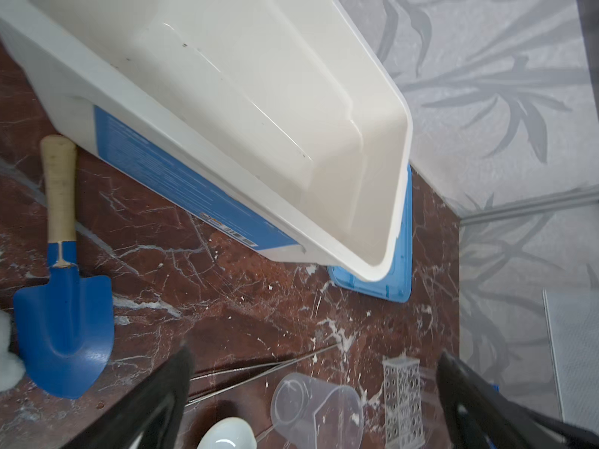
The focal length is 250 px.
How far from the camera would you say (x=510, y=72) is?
1.505 feet

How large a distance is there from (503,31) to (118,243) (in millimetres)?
638

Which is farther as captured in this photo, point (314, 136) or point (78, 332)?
point (314, 136)

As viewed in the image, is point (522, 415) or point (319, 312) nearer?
point (522, 415)

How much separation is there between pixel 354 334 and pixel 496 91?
21.12 inches

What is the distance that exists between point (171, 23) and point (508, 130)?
2.255 ft

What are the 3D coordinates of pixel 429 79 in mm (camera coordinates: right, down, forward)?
(272, -284, 511)

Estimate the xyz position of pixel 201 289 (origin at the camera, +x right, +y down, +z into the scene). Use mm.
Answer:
(-114, 71, 301)

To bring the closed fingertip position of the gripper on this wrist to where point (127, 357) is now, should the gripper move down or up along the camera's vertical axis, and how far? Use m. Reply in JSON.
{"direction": "down", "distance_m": 0.069}

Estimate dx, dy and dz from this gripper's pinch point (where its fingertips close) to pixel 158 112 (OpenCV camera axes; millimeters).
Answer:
(-79, -106, 44)

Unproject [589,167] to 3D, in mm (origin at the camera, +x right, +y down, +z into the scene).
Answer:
(716, -131, 583)

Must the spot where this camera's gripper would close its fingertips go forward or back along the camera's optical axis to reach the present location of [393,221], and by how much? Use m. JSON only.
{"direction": "forward", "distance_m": 0.162}

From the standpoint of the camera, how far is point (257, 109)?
1.273ft

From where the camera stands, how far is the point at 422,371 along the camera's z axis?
21.43 inches

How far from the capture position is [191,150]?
0.147 metres

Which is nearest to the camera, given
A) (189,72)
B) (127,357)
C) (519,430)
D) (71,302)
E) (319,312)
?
(519,430)

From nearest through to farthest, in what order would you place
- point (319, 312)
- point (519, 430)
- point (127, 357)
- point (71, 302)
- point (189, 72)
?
1. point (519, 430)
2. point (71, 302)
3. point (127, 357)
4. point (189, 72)
5. point (319, 312)

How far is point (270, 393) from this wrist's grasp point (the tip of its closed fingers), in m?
0.286

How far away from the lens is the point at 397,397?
1.565 ft

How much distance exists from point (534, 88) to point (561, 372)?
1.786 feet

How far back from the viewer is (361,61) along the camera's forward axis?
0.309 metres

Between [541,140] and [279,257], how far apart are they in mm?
672

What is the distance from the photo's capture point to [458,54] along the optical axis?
459mm

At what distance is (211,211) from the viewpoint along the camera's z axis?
264mm

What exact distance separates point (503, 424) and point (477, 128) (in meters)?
0.689

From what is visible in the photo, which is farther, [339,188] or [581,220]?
[581,220]

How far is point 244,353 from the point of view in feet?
1.048
